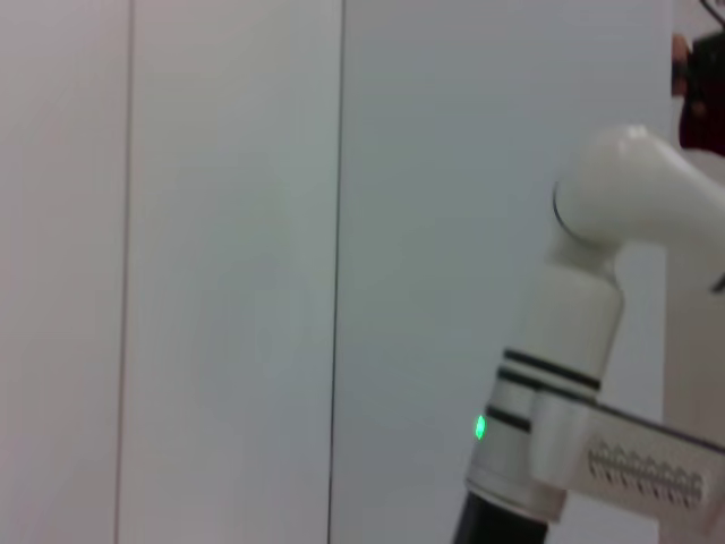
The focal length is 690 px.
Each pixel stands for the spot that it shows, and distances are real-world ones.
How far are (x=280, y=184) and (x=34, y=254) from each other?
1.134 feet

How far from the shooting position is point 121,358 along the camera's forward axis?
54.3 centimetres

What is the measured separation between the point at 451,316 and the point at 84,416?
0.48 m

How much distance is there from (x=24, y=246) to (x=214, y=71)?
0.899ft

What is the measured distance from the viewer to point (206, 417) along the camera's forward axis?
25.63 inches

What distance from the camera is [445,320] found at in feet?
2.83

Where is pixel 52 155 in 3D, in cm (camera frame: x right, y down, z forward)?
(-20.6, -8.1, 47.4)

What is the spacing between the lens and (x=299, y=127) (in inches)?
31.88

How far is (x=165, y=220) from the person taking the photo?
1.929ft

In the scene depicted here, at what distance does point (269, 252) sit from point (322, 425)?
255mm

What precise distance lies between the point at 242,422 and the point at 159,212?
24.8 cm

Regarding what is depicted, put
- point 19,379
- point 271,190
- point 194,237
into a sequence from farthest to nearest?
point 271,190 > point 194,237 > point 19,379

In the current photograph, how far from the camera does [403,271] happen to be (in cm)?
88.6

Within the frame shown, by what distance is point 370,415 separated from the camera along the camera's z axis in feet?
2.94

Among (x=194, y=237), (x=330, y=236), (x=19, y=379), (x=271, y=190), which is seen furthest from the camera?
(x=330, y=236)

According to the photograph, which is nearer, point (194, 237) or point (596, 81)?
point (194, 237)

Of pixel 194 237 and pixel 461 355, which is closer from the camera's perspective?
pixel 194 237

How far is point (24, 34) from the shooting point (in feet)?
1.48

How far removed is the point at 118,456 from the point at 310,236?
0.38 meters

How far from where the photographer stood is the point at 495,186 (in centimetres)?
84.9

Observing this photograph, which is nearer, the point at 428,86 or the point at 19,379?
the point at 19,379

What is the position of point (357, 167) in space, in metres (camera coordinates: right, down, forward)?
(0.003, -0.143, 0.913)

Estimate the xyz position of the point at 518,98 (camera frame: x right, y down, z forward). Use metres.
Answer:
(0.199, -0.216, 0.845)
